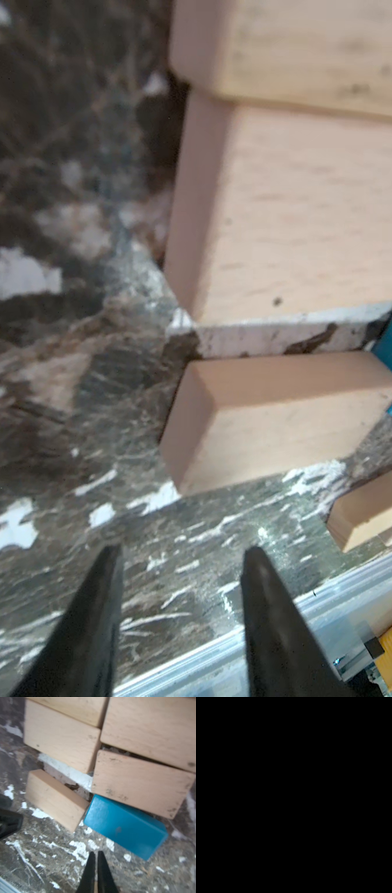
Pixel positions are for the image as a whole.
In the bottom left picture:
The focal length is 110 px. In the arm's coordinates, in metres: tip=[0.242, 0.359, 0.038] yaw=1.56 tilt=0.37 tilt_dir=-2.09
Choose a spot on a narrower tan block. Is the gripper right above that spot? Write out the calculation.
Narrower tan block: pixel (55, 798)
Going straight down, the gripper lands at: (103, 840)
Error right in the picture ~ -0.040 m
Error up in the picture ~ 0.045 m
Picture right, in the arm's axes = (cos(yaw), sin(yaw)) = (cos(1.56), sin(1.56)) = (0.011, 1.000)
Picture up, in the arm's axes = (-sin(yaw), cos(yaw)) = (-1.000, 0.011)
Move = error right * picture right + error up * picture up = -0.040 * (0.011, 1.000) + 0.045 * (-1.000, 0.011) = (-0.045, -0.040) m
Goal = tip + move = (0.242, 0.359) + (-0.045, -0.040) = (0.197, 0.319) m
Distance to move = sqrt((-0.045)**2 + (-0.040)**2) = 0.060 m
Lined up (within 0.02 m)? 0.060 >= 0.02, so no
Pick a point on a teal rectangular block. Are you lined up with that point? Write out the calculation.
Teal rectangular block: pixel (125, 827)
Going straight down, the gripper lands at: (103, 840)
Error right in the picture ~ 0.021 m
Error up in the picture ~ 0.030 m
Picture right, in the arm's axes = (cos(yaw), sin(yaw)) = (cos(1.56), sin(1.56)) = (0.011, 1.000)
Picture up, in the arm's axes = (-sin(yaw), cos(yaw)) = (-1.000, 0.011)
Move = error right * picture right + error up * picture up = 0.021 * (0.011, 1.000) + 0.030 * (-1.000, 0.011) = (-0.030, 0.021) m
Goal = tip + move = (0.242, 0.359) + (-0.030, 0.021) = (0.212, 0.380) m
Distance to move = sqrt((-0.030)**2 + 0.021**2) = 0.037 m
Lined up (within 0.02 m)? 0.037 >= 0.02, so no
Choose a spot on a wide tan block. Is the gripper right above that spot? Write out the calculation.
Wide tan block: pixel (141, 783)
Going straight down, the gripper lands at: (103, 840)
Error right in the picture ~ 0.029 m
Error up in the picture ~ 0.061 m
Picture right, in the arm's axes = (cos(yaw), sin(yaw)) = (cos(1.56), sin(1.56)) = (0.011, 1.000)
Picture up, in the arm's axes = (-sin(yaw), cos(yaw)) = (-1.000, 0.011)
Move = error right * picture right + error up * picture up = 0.029 * (0.011, 1.000) + 0.061 * (-1.000, 0.011) = (-0.061, 0.030) m
Goal = tip + move = (0.242, 0.359) + (-0.061, 0.030) = (0.181, 0.389) m
Distance to move = sqrt((-0.061)**2 + 0.030**2) = 0.068 m
Lined up (within 0.02 m)? 0.068 >= 0.02, so no
